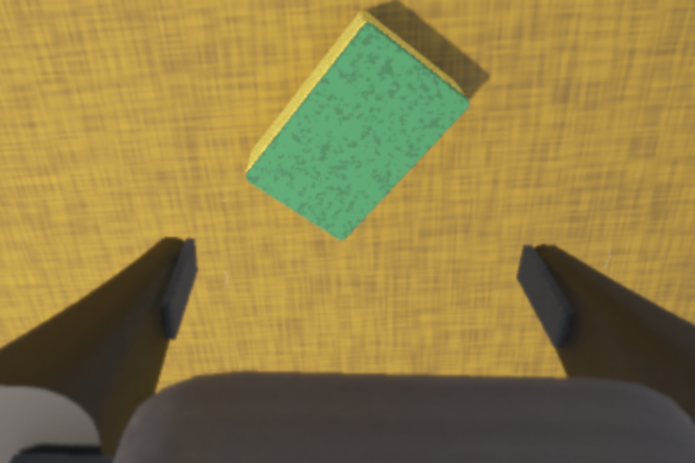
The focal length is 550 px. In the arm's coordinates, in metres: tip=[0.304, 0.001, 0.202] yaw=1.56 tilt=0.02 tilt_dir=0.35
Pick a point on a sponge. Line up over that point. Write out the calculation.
Sponge: pixel (354, 128)
Going straight down, the gripper lands at: (328, 22)
Error right in the picture ≈ 0.016 m
Error up in the picture ≈ -0.050 m
Picture right, in the arm's axes = (cos(yaw), sin(yaw)) = (cos(1.56), sin(1.56)) = (0.011, 1.000)
Picture up, in the arm's axes = (-sin(yaw), cos(yaw)) = (-1.000, 0.011)
Move = error right × picture right + error up × picture up = 0.016 × (0.011, 1.000) + (-0.050) × (-1.000, 0.011) = (0.050, 0.015) m
Goal = tip + move = (0.304, 0.001) + (0.050, 0.015) = (0.354, 0.016) m
Distance to move = √(0.050² + 0.015²) = 0.052 m
Lined up before the move (within 0.02 m)? 0.052 ≥ 0.02, so no
